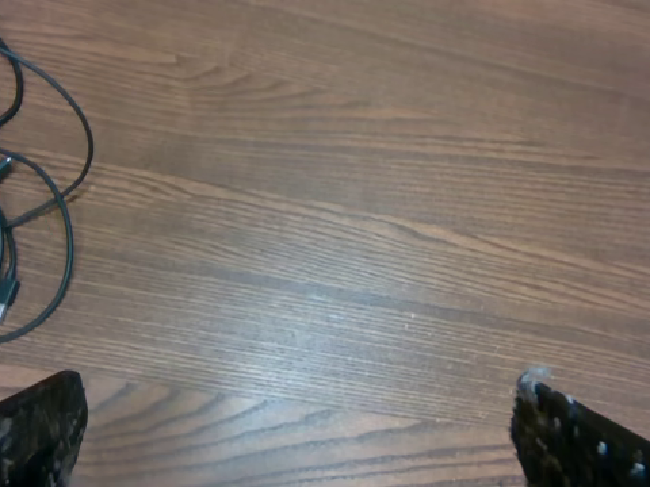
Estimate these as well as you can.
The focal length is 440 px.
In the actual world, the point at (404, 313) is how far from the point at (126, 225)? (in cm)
22.9 cm
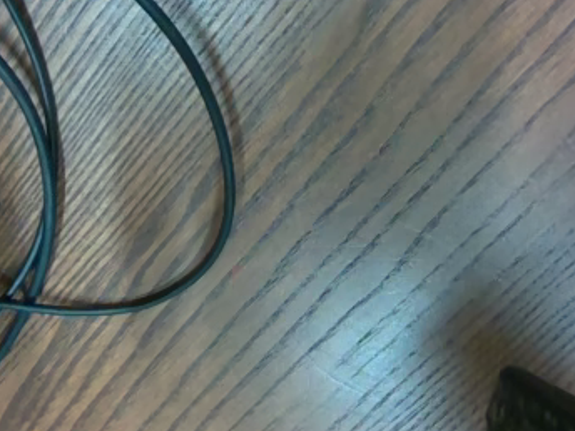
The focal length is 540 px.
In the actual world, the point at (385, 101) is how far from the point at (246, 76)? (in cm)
4.4 cm
